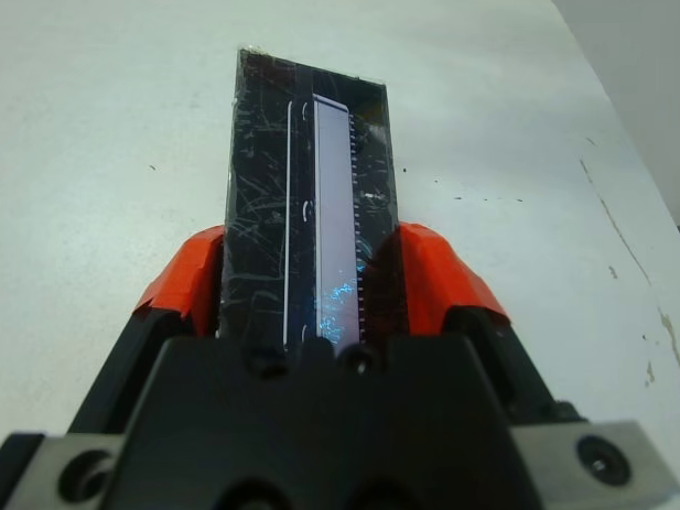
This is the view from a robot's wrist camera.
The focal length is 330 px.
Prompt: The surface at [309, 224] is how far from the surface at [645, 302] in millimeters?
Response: roughly 204 millimeters

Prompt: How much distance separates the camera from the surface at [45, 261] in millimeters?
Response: roughly 139 millimeters

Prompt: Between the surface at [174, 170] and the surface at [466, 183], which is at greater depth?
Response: the surface at [466, 183]

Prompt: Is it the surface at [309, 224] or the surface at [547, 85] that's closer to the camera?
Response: the surface at [309, 224]

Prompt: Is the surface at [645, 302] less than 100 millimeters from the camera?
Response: no

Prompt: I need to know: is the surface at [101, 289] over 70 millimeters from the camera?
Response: yes

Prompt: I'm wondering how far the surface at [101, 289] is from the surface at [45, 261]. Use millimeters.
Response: roughly 29 millimeters

